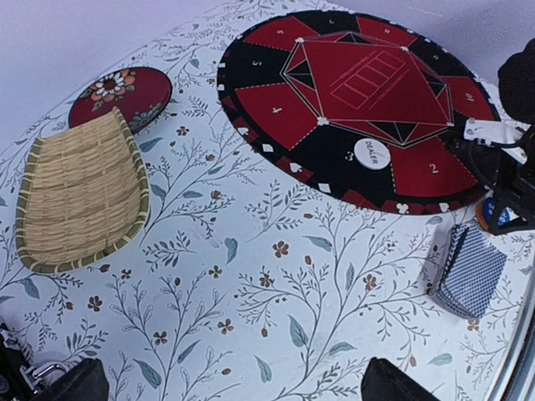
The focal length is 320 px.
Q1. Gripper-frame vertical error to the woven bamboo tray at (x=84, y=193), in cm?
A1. down by 3.5 cm

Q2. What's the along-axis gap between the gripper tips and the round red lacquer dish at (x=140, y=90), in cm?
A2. around 40.7 cm

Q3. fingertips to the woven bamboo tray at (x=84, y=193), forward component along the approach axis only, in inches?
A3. around 10.5 in

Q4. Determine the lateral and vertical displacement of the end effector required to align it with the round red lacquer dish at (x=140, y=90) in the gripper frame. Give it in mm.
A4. left by 140 mm, up by 74 mm

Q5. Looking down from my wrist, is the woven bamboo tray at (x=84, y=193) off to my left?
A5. yes

